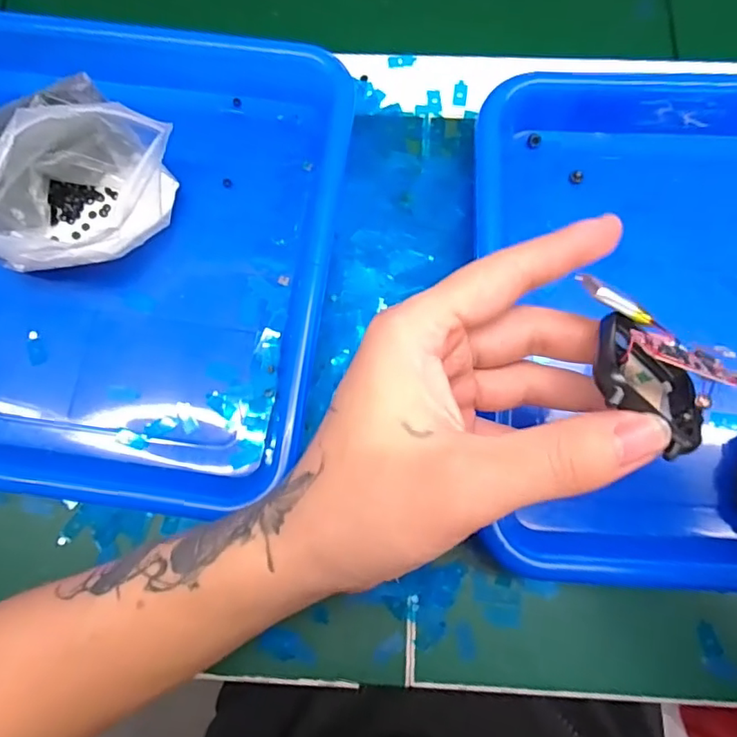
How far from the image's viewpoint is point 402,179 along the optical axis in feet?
1.02

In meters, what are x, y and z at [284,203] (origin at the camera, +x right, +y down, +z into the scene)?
(-0.047, -0.092, 0.303)

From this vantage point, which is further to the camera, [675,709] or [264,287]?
[675,709]

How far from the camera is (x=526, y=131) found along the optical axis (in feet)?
0.98

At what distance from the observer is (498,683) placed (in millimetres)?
260

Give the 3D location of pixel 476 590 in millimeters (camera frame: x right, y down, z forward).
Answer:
(52, 107, 268)

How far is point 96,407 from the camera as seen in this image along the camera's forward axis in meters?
0.29

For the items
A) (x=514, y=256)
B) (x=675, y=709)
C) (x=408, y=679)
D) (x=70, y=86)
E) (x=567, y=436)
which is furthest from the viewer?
(x=675, y=709)

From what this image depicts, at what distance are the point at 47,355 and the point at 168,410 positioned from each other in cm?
7.3

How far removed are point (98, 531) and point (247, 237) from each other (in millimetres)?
169

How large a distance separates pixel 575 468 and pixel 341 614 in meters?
0.16

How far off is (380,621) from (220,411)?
0.13 m

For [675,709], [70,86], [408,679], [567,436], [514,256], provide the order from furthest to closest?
[675,709] → [70,86] → [408,679] → [514,256] → [567,436]

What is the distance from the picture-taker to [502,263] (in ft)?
0.58

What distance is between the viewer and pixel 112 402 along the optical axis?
288 millimetres

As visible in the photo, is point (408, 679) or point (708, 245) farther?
point (708, 245)

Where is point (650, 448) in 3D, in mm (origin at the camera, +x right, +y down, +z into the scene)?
(76, 21, 150)

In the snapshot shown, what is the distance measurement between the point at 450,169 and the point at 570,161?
6.6 centimetres

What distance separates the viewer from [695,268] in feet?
0.95

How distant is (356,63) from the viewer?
0.32 meters

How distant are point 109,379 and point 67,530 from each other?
0.255ft

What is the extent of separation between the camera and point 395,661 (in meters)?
0.26

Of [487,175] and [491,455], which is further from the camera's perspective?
[487,175]
